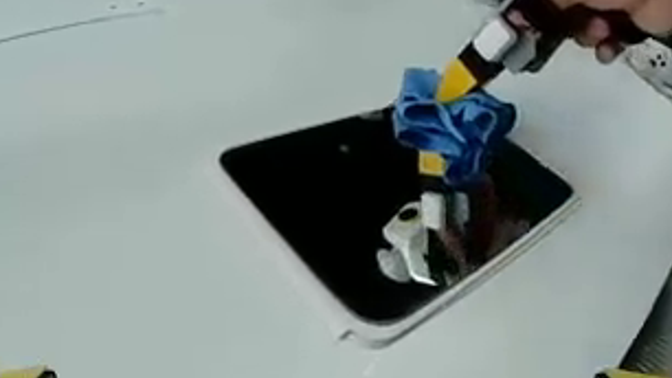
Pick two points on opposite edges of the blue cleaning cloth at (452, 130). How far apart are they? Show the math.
True span ≈ 8.8 cm
Opposite edges: (396, 102), (493, 151)
Span in the image = sqrt((493 - 396)^2 + (151 - 102)^2) = 109 px
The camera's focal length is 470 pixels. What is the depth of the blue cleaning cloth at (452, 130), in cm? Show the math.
Depth = focal length * true span / span in the image = 470 * 8.8 / 109 = 37.9 cm
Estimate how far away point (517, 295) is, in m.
0.257
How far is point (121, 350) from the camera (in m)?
0.199
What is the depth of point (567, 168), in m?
0.383
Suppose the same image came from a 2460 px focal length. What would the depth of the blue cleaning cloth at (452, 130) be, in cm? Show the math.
Depth = focal length * true span / span in the image = 2460 * 8.8 / 109 = 198.6 cm
